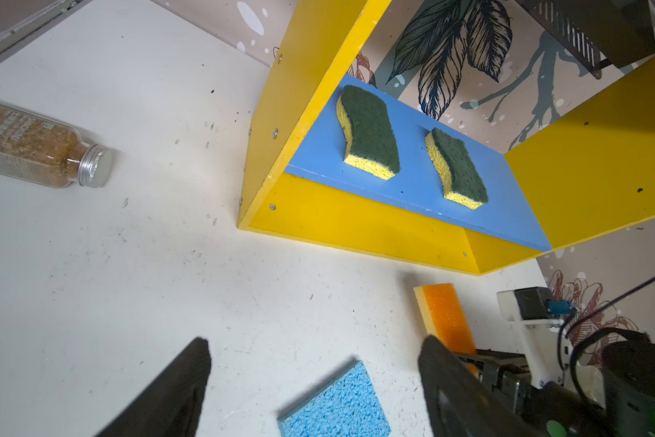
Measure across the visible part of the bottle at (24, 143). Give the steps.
Actual size ≈ 6.1 cm
Edges: (16, 178), (33, 112)
Apparent size = √((33 − 16)² + (178 − 112)²) = 68 px
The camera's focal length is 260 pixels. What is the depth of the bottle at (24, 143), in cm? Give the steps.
Depth = focal length × actual size / apparent size = 260 × 6.1 / 68 = 23.3 cm
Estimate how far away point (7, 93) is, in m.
0.298
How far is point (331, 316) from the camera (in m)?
0.353
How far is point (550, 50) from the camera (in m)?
0.538
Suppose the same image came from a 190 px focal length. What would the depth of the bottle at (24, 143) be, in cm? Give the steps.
Depth = focal length × actual size / apparent size = 190 × 6.1 / 68 = 17.0 cm
